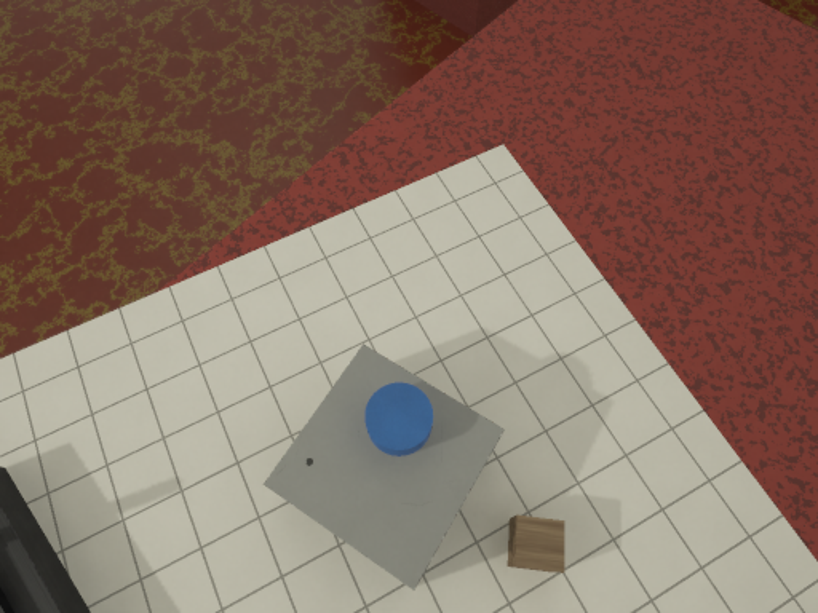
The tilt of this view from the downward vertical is 25°.
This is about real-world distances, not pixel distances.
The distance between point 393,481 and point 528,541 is 8.3 centimeters.
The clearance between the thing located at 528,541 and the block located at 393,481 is 2.9 centimeters.
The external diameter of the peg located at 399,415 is 3.6 centimeters.
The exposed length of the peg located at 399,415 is 1.7 centimeters.
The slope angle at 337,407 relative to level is 0°.
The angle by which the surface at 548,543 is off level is 0°.
